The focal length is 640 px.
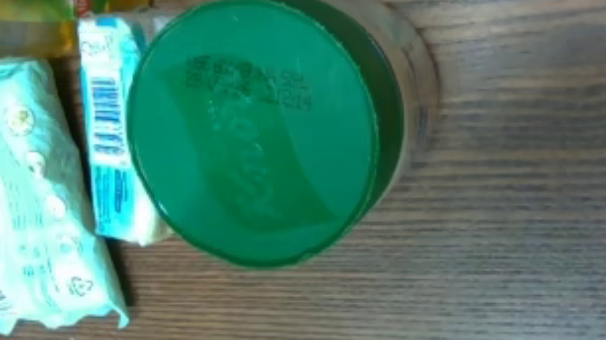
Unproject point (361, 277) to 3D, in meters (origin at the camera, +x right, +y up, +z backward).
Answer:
(0.021, -0.040, -0.241)

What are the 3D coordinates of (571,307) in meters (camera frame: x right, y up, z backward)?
(0.087, -0.045, -0.219)

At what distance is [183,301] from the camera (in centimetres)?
27.2

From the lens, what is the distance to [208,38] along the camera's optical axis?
0.486 ft

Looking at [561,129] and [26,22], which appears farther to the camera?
[561,129]

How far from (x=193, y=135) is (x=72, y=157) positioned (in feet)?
0.415

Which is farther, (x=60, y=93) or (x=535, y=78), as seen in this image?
(x=60, y=93)

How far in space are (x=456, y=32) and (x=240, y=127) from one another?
0.305 ft

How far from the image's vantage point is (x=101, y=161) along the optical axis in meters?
0.208

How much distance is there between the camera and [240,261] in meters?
0.159

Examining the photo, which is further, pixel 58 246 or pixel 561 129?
pixel 58 246

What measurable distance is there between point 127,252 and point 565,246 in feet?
0.565

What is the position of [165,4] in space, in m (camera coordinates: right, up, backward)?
(-0.053, 0.064, -0.242)

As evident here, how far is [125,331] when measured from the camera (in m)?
0.287

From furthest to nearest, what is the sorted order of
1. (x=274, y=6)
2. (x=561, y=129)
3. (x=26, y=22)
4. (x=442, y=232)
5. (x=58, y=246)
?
(x=58, y=246), (x=442, y=232), (x=561, y=129), (x=26, y=22), (x=274, y=6)

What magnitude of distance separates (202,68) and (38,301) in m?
0.172

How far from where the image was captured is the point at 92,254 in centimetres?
26.1

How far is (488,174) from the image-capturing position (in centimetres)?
21.8

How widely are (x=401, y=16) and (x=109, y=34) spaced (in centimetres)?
9.2

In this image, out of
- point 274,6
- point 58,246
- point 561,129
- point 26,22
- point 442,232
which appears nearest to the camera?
point 274,6

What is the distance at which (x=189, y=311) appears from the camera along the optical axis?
272 millimetres

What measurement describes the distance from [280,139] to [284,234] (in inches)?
0.90

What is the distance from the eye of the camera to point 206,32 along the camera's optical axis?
14.8cm
